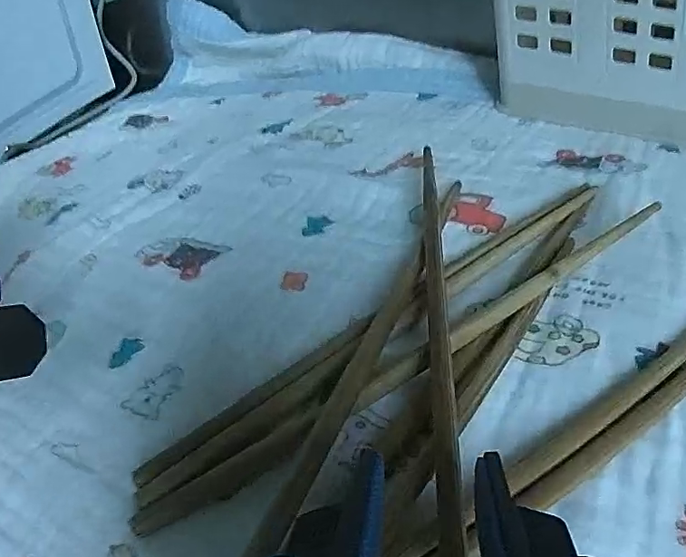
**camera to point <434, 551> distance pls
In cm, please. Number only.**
13.4

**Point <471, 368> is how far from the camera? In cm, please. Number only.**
18.2

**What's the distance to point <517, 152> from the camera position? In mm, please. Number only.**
305

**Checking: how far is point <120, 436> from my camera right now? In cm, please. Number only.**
19.2

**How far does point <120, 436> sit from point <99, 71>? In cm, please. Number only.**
53.6

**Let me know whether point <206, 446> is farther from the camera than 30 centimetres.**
no

